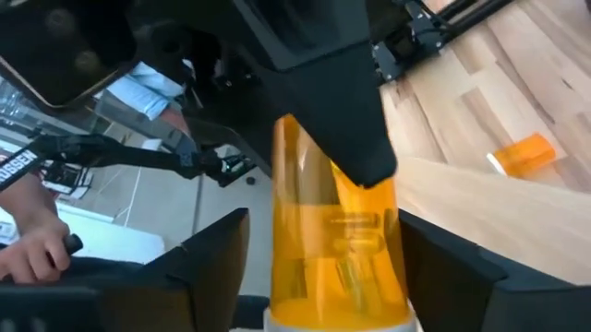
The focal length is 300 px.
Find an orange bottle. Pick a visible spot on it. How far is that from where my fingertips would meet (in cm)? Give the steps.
Where the fingertips would meet: at (322, 218), depth ≈ 10.9 cm
Orange bottle: at (337, 281), depth ≈ 7.5 cm
Forward = object depth − fingertip depth = 7.5 − 10.9 = -3.4 cm
Right of the fingertips ≈ 0.1 cm
Down from the fingertips ≈ 1.0 cm
Straight-line distance = √(forward² + right² + down²) = √((-3.4)² + 0.1² + 1.0²) = 3.5 cm
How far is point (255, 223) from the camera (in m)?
1.948
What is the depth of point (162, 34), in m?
0.113
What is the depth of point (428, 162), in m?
0.363
